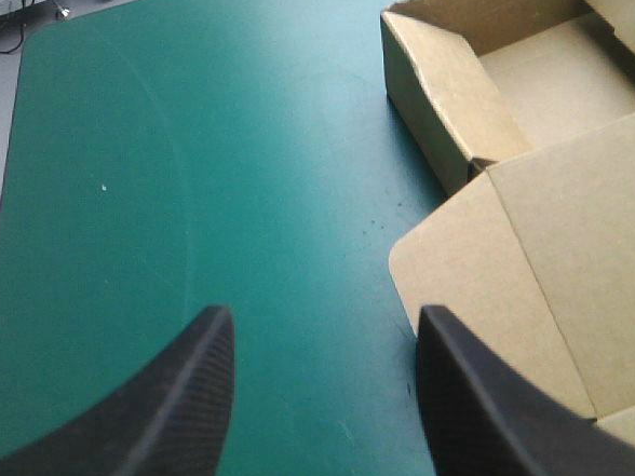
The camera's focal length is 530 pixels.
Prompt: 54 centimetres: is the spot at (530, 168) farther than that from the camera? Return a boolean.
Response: false

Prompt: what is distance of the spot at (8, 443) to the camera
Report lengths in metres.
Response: 0.444

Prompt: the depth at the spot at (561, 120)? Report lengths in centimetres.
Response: 49.4

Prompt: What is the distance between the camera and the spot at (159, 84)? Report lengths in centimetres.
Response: 61.6

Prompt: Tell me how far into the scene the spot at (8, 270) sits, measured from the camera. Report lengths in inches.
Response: 20.7

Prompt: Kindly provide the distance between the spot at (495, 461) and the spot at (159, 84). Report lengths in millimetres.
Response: 617

